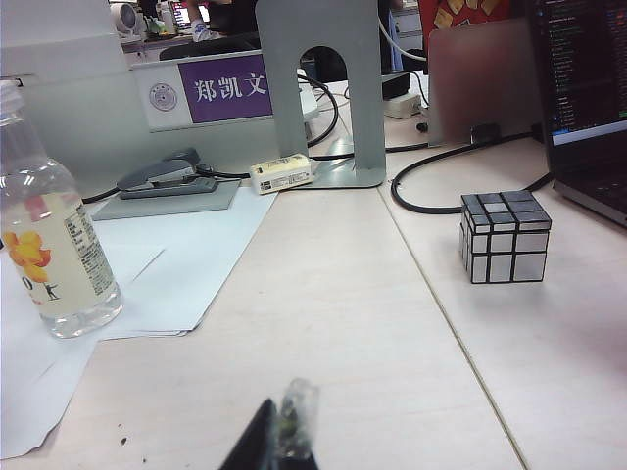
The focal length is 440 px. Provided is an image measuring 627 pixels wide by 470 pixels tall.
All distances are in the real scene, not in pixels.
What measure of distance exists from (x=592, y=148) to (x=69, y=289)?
0.55 meters

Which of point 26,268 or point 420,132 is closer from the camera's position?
point 26,268

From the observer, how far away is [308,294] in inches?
15.45

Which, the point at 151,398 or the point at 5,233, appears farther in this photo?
the point at 5,233

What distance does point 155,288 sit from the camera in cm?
42.7

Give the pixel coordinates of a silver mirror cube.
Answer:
[505,236]

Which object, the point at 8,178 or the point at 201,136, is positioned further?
the point at 201,136

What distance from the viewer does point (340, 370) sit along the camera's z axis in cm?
31.1

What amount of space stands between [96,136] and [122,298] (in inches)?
12.59

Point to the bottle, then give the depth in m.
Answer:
(52, 236), 0.338 m

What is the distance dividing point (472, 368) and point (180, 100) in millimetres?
501

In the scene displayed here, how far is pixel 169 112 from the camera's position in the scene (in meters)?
0.61

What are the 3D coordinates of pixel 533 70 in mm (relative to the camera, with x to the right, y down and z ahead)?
(304, -231, 635)

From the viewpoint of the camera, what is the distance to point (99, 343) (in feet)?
1.20

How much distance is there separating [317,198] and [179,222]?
0.571ft

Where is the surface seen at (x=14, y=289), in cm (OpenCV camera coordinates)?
(-31.0, 5.7, 45.5)

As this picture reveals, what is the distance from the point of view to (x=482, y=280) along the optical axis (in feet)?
1.23

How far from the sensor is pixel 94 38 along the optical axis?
2.251 feet

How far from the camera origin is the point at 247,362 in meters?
0.33
